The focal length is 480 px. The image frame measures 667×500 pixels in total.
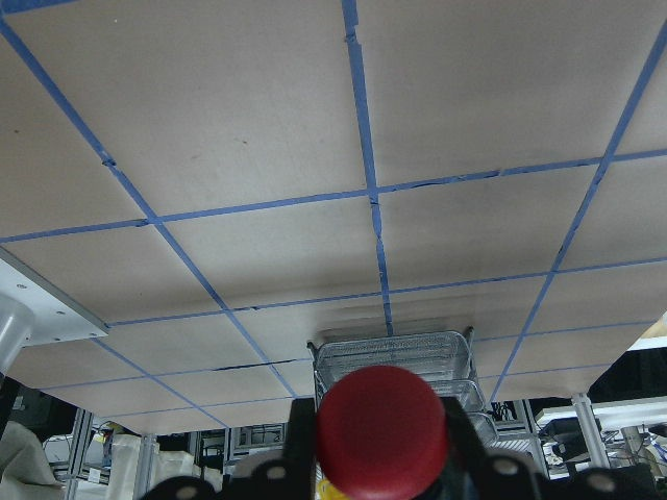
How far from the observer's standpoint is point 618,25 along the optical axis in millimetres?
360

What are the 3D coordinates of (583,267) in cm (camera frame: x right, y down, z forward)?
(34.3, 2.5, 67.4)

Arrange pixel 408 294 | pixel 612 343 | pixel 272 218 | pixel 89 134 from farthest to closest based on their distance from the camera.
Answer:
1. pixel 612 343
2. pixel 408 294
3. pixel 272 218
4. pixel 89 134

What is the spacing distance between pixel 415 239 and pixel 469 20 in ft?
0.941

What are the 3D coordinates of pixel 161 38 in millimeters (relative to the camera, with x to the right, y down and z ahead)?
(-129, -154, 350)

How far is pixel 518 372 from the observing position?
1.063 metres

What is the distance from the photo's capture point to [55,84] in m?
0.378

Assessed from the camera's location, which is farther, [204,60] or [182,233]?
[182,233]

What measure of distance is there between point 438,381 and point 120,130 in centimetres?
69.5

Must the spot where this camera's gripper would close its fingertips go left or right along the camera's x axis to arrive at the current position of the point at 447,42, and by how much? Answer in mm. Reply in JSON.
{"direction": "right", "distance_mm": 71}

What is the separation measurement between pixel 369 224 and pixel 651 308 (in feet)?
1.860

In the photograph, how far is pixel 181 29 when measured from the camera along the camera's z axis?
0.346 meters

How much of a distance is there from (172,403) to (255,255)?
0.687 m

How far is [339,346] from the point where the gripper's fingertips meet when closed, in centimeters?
69.0

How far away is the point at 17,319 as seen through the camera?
63.9 cm

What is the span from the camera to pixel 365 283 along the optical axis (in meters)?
0.683

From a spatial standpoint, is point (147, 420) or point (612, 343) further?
point (147, 420)

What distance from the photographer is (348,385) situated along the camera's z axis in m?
0.138

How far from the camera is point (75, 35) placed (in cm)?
34.4

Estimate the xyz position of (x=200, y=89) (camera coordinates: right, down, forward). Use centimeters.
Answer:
(-11.1, -13.0, 39.0)

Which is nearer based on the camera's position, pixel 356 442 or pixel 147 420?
pixel 356 442

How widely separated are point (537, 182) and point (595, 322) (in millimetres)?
457

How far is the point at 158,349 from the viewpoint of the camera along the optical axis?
843 millimetres

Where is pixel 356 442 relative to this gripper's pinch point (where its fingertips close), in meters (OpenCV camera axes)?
(-0.007, -0.007, -0.033)

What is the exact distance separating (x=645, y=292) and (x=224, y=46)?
72.4 centimetres

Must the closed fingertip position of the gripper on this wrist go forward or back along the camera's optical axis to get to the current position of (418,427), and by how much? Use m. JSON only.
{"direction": "back", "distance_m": 0.033}

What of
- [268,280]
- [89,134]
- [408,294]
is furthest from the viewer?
[408,294]
